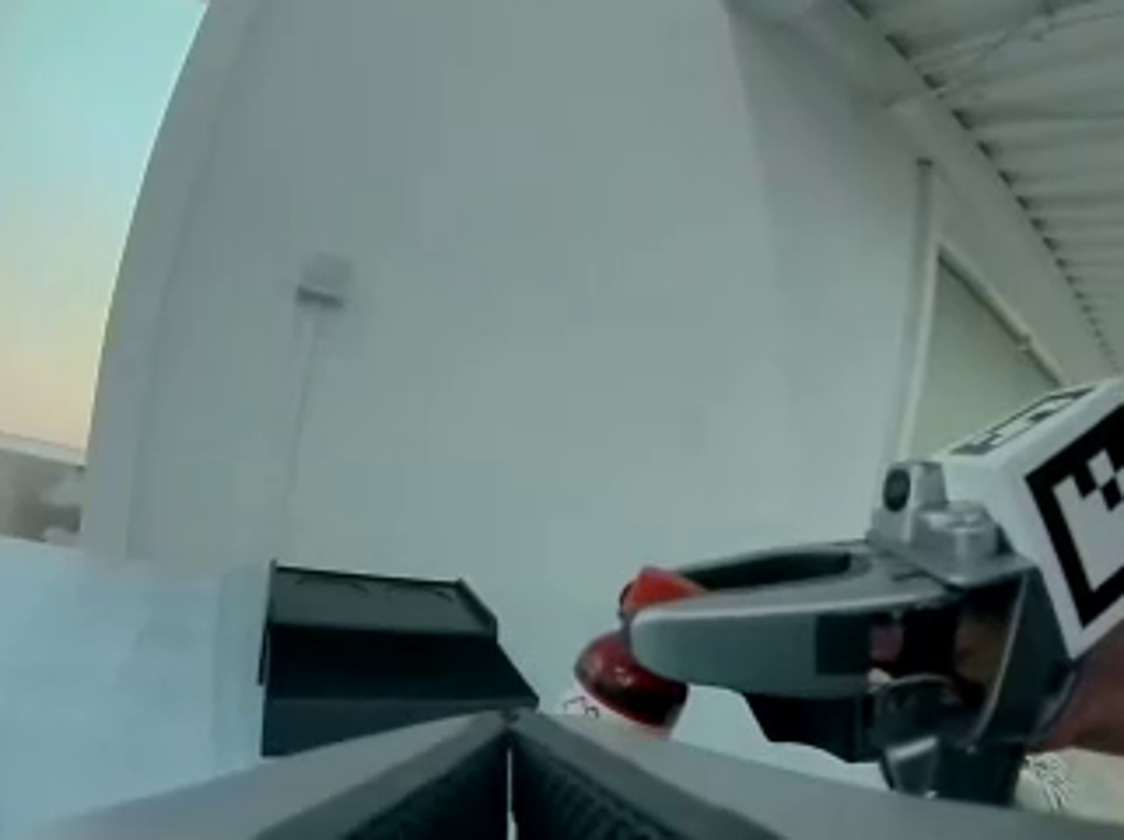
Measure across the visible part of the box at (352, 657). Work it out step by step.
Physical size ≈ 25.0 cm
Opposite edges: (259, 662), (501, 650)
Apparent size = √((501 − 259)² + (662 − 650)²) = 242 px
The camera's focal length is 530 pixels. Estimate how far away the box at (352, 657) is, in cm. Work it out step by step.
Distance from the camera = focal length × physical size / apparent size = 530 × 25.0 / 242 = 54.8 cm
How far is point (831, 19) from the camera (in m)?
1.231
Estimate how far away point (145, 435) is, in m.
0.872
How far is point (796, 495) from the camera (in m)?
1.530
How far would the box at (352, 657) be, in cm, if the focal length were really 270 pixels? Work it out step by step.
Distance from the camera = focal length × physical size / apparent size = 270 × 25.0 / 242 = 27.9 cm
